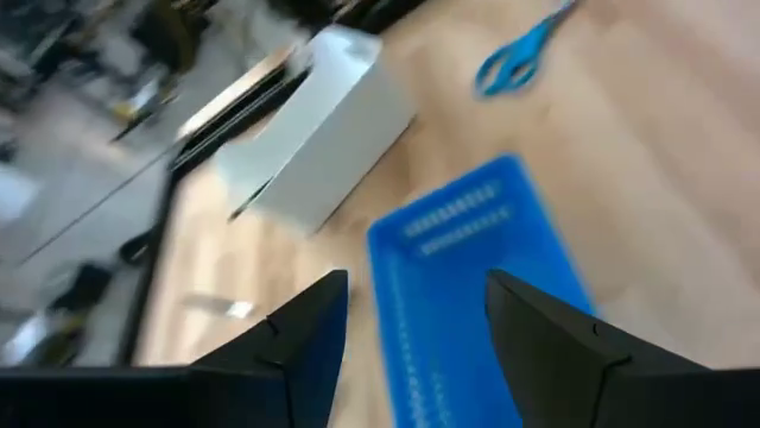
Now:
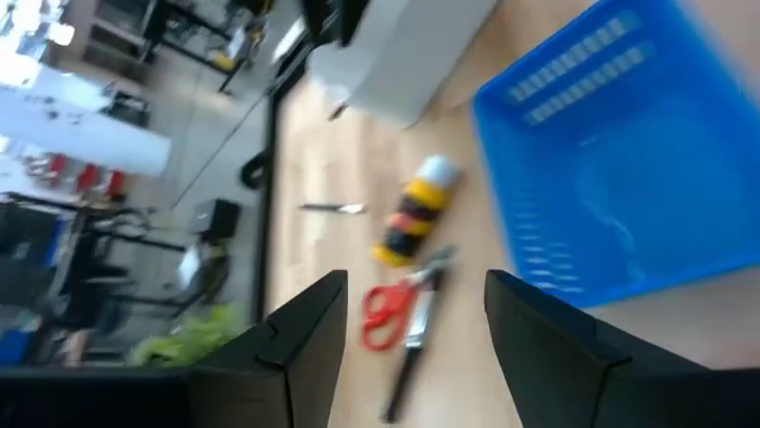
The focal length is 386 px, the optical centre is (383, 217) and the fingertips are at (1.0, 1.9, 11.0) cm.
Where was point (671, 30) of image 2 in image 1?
[525, 205]
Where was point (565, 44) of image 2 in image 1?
[451, 197]
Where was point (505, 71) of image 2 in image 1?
[400, 210]
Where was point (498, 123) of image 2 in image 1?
[389, 252]
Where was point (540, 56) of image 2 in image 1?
[430, 203]
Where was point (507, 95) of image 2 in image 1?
[400, 231]
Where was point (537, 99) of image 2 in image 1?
[425, 237]
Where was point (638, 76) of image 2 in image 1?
[505, 229]
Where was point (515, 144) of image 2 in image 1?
[405, 272]
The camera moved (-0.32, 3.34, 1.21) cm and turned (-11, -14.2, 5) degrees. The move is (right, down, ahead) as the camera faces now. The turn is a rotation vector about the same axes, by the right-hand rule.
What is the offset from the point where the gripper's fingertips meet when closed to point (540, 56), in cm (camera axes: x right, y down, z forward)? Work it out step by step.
Same point in image 1: (430, 203)
Lens distortion: small
Corrected for the turn = (430, 203) rotated by (11, 14.2, -5) degrees = (530, 115)
Parallax in y = 115 − 56 = 59 px
Pixels from centre = 115 − 217 = -102 px
Depth = (focal length × move down − pixels from centre × move ahead) ÷ parallax = (386 × 3.34 − (-102) × 1.21) ÷ 59 = (1289.24 − (-123.42)) ÷ 59 = 1412.66 ÷ 59 = 23.9 cm
Right of the camera ≈ 9.8 cm
Down from the camera ≈ -10.1 cm
Offset = (right, down, depth) − fingertips = (9.8, -10.1, 23.9) − (1.0, 1.9, 11.0) = (8.8, -12.0, 12.9) cm
Would the fingertips close on that exact spot? no
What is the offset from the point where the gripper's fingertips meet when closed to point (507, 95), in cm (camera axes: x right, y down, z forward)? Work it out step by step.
Same point in image 1: (400, 231)
Lens distortion: small
Corrected for the turn = (400, 231) rotated by (11, 14.2, -5) degrees = (498, 149)
Parallax in y = 149 − 95 = 54 px
Pixels from centre = 149 − 217 = -68 px
Depth = (focal length × move down − pixels from centre × move ahead) ÷ parallax = (386 × 3.34 − (-68) × 1.21) ÷ 54 = (1289.24 − (-82.28)) ÷ 54 = 1371.52 ÷ 54 = 25.4 cm
Right of the camera = (x − centre x) × depth ÷ focal length = (507 − 383) × 25.4 ÷ 386 = 8.2 cm
Down from the camera = (y − centre y) × depth ÷ focal length = (95 − 217) × 25.4 ÷ 386 = -8.0 cm
Offset = (right, down, depth) − fingertips = (8.2, -8.0, 25.4) − (1.0, 1.9, 11.0) = (7.2, -9.9, 14.4) cm
Would the fingertips close on that exact spot? no
